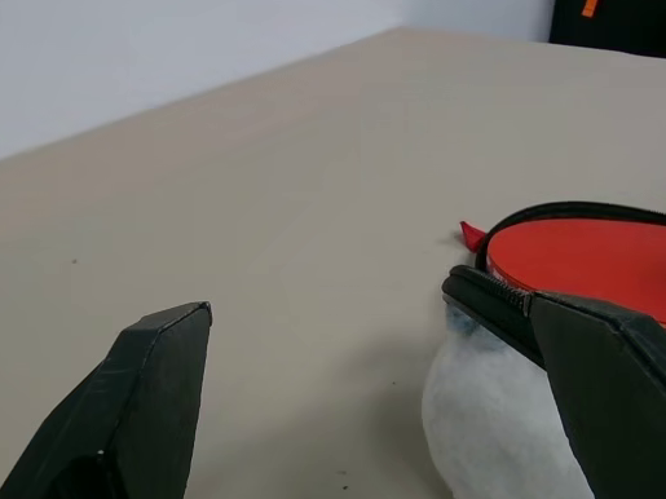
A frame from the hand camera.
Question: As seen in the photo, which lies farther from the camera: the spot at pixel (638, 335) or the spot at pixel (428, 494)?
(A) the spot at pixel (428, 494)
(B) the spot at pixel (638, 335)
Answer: A

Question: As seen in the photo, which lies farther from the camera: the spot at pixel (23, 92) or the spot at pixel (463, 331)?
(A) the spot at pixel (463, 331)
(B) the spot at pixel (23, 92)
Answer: B

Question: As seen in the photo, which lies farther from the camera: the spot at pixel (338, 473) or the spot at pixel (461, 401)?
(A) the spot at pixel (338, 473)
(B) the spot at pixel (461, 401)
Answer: A

